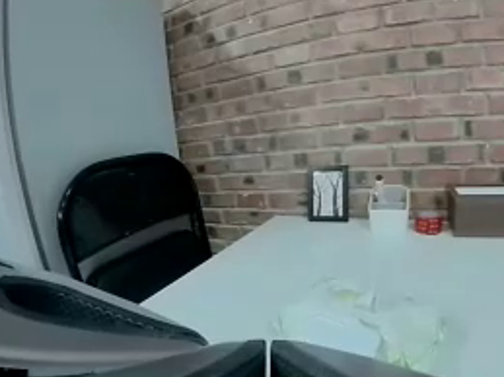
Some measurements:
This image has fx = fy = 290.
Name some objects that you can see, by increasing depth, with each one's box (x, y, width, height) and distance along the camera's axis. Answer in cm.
1. crumpled clear plastic bag: [274, 280, 172, 91], 28.0 cm
2. red can: [414, 212, 30, 23], 60.7 cm
3. white plastic container: [368, 185, 43, 54], 68.5 cm
4. black folding chair: [58, 154, 152, 149], 68.5 cm
5. black picture frame: [307, 165, 43, 57], 78.3 cm

